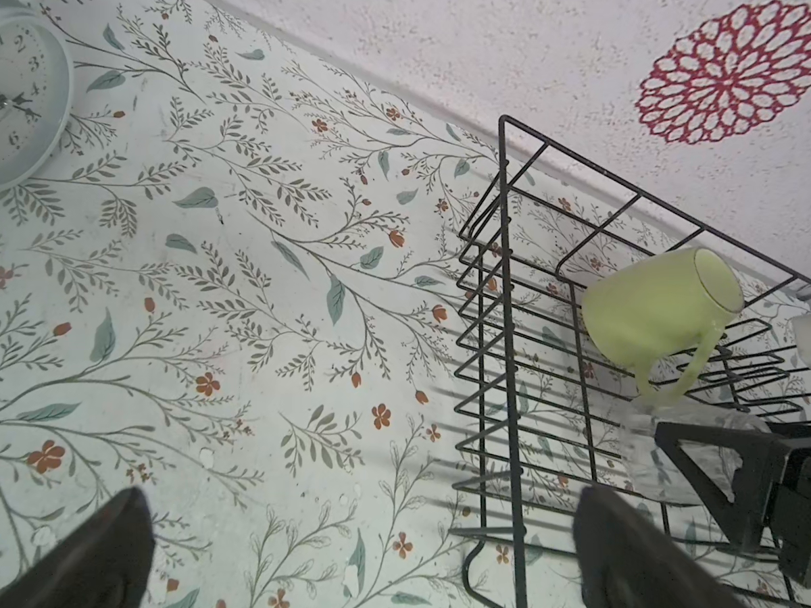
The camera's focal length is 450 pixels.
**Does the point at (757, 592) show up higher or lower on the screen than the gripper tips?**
lower

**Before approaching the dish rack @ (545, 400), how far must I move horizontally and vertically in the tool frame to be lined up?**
14.3 centimetres right; 19.0 centimetres down

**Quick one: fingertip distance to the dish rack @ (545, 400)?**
33.0 centimetres

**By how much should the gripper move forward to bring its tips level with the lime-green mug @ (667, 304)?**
25.6 centimetres

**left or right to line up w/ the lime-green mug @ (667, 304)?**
right

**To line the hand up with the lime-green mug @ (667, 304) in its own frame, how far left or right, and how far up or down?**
24.2 centimetres right; 11.7 centimetres down

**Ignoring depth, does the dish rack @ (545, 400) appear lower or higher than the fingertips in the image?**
higher

